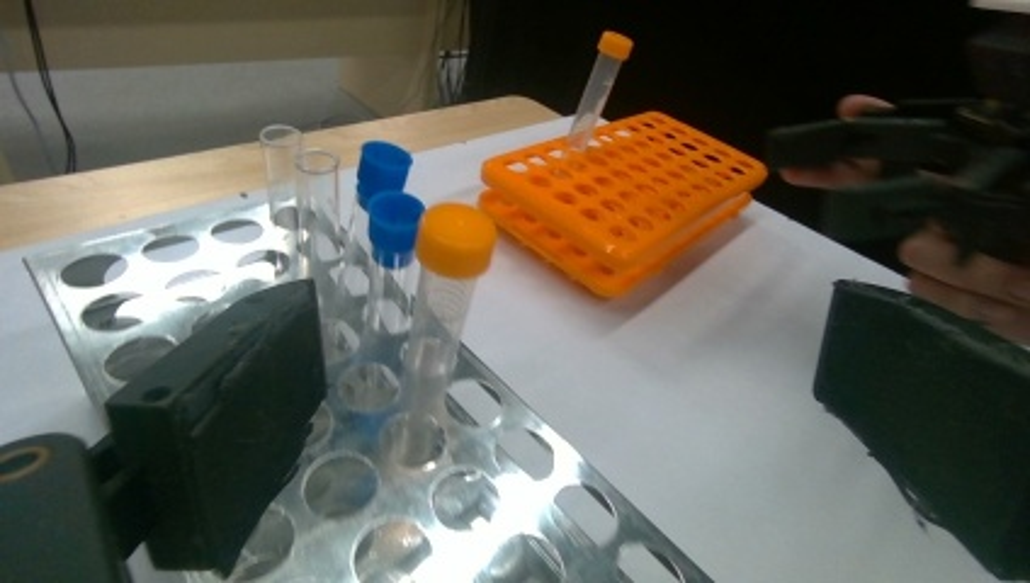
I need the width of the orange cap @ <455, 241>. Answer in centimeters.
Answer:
Approximately 1.9cm.
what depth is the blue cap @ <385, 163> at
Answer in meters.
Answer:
Its depth is about 0.163m.
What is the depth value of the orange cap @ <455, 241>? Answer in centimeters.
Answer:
About 13.6cm from the camera.
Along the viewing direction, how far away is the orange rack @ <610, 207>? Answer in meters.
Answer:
The orange rack @ <610, 207> sits about 0.351m away.
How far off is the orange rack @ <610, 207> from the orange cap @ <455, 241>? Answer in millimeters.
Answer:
~233mm
